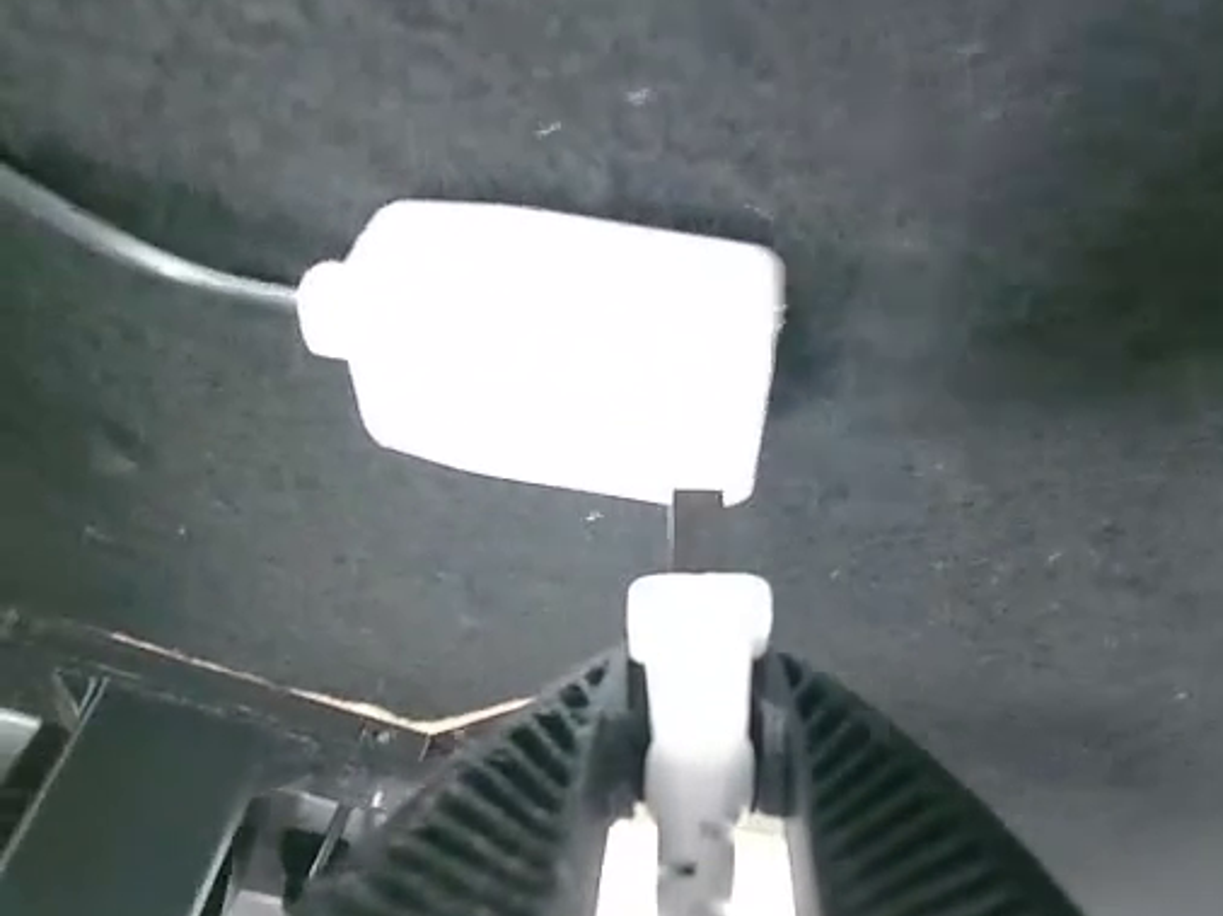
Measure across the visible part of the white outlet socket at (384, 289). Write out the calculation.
Actual size ≈ 2.8 cm
Edge pixels: (363, 425), (399, 201)
Apparent size = √((399 - 363)² + (425 - 201)²) = 227 px
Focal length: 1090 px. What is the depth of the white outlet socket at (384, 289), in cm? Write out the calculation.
Distance from the camera = focal length · actual size / apparent size = 1090 · 2.8 / 227 = 13.4 cm
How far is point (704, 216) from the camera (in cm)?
13.0
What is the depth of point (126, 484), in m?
0.18
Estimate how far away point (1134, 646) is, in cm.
18.7
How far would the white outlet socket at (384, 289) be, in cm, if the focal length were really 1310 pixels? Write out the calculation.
Distance from the camera = focal length · actual size / apparent size = 1310 · 2.8 / 227 = 16.2 cm
